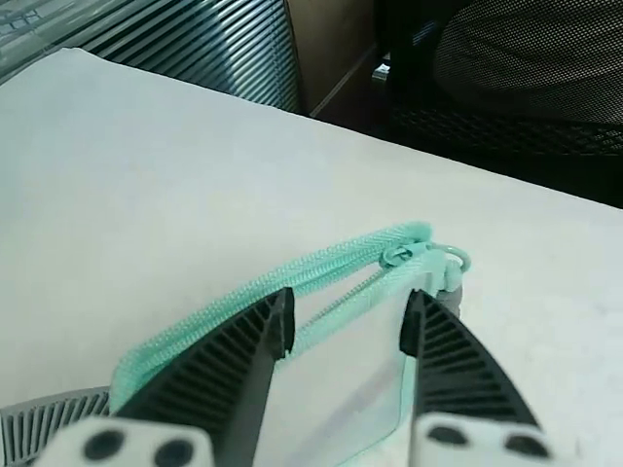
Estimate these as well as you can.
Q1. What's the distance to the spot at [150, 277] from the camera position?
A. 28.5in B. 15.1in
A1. B. 15.1in

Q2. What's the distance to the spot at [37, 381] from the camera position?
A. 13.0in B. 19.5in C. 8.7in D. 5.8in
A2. A. 13.0in

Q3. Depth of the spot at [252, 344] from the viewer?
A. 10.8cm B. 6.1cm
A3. A. 10.8cm

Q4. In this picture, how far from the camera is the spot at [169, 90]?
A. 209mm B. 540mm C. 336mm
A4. B. 540mm

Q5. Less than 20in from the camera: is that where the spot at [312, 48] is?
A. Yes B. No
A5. B. No

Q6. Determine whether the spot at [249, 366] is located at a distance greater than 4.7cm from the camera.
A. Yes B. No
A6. A. Yes

